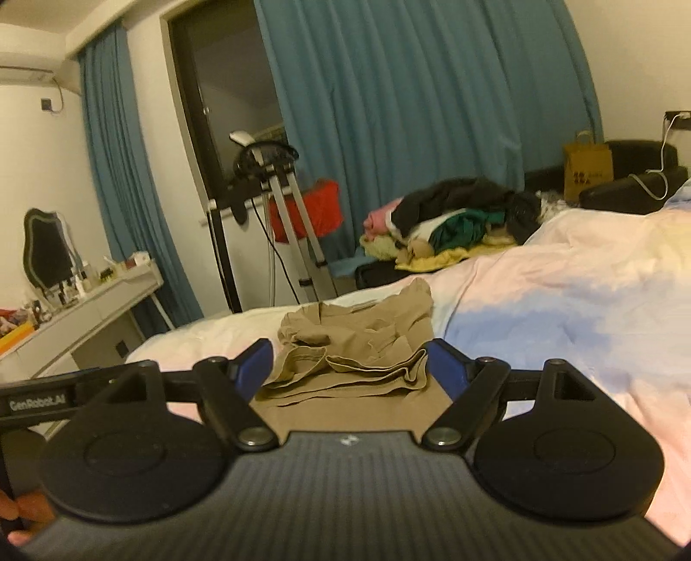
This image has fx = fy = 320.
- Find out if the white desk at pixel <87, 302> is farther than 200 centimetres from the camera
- no
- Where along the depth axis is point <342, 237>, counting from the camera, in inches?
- 61.8 inches
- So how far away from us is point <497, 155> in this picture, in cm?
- 139.8 centimetres
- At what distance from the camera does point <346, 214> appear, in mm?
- 1553 millimetres
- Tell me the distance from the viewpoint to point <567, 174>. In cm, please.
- 127.7 centimetres
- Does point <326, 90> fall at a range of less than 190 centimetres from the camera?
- yes
